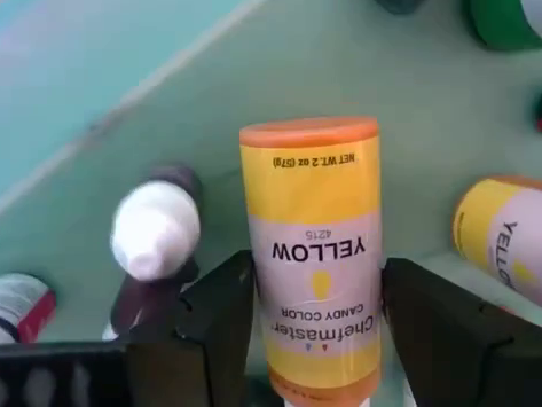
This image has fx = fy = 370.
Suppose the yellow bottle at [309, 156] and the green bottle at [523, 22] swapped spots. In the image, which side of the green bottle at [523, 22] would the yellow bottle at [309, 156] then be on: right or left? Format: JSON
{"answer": "right"}

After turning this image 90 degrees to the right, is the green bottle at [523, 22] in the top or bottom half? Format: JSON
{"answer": "bottom"}

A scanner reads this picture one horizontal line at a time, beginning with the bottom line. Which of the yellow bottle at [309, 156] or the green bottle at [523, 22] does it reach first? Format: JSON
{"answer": "the yellow bottle"}

